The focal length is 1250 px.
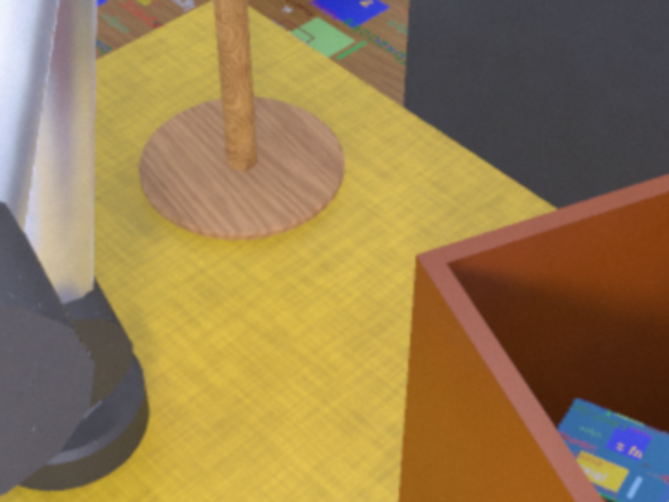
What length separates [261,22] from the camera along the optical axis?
1026 millimetres

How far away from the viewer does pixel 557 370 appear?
644mm

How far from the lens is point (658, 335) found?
66.2 cm

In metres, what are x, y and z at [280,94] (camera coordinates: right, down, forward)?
(-0.041, -0.120, 0.963)

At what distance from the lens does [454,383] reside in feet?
1.79

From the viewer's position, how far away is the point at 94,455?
70.2 cm

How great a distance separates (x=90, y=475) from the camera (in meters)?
0.71

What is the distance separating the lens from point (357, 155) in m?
0.92

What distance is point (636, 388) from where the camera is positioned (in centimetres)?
69.3

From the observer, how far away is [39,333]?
0.998 feet
